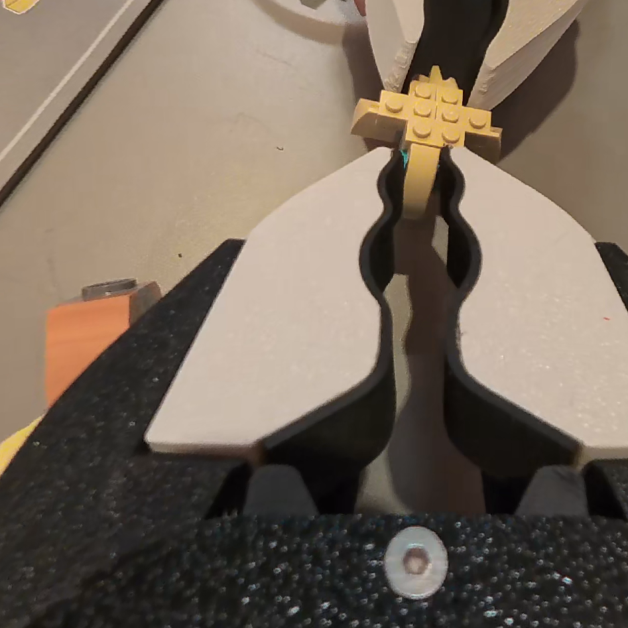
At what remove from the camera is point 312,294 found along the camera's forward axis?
86mm

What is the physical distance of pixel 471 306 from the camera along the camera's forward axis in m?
0.080

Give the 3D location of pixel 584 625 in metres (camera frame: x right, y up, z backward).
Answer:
(0.024, -0.025, -0.048)

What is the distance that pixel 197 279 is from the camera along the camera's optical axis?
0.092 m

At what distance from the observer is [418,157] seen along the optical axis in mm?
132

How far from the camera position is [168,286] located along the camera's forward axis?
0.180 meters

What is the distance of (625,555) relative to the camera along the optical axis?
0.051 m

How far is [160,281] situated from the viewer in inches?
7.10

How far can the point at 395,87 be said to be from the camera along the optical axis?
0.143 metres

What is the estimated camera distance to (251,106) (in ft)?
0.617
